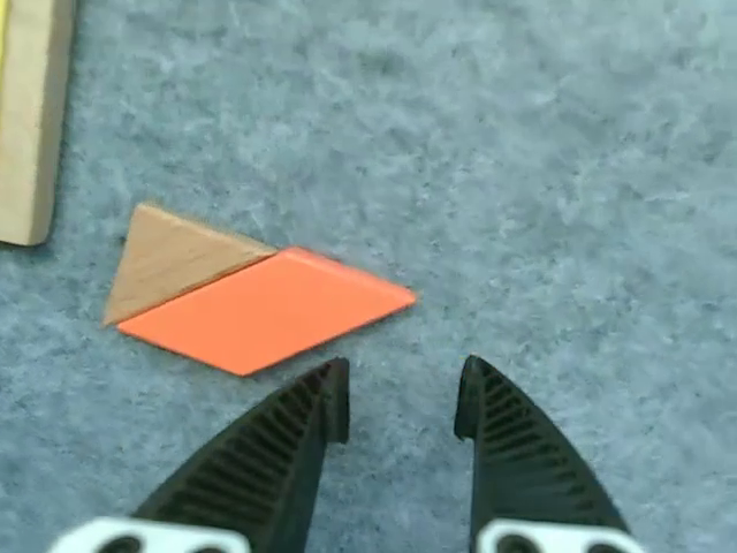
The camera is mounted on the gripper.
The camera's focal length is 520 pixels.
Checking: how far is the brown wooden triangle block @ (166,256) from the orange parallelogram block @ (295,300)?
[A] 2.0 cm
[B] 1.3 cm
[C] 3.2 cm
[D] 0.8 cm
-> [C]
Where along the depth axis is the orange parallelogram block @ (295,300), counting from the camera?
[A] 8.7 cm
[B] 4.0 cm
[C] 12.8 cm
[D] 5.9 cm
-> [C]
